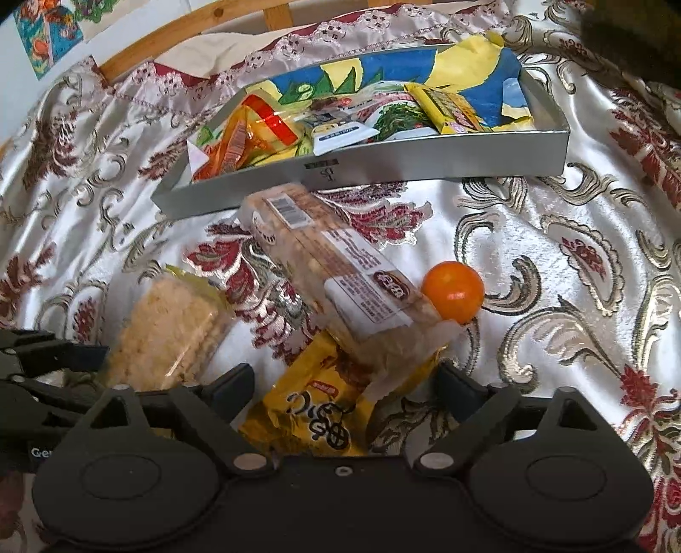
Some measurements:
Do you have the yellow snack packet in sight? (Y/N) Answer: Y
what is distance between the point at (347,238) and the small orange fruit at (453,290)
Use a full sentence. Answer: distance from the point at (347,238) to the small orange fruit at (453,290) is roughly 5.9cm
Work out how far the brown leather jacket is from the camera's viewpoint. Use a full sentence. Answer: I'd need a view that shows the brown leather jacket, and this one doesn't.
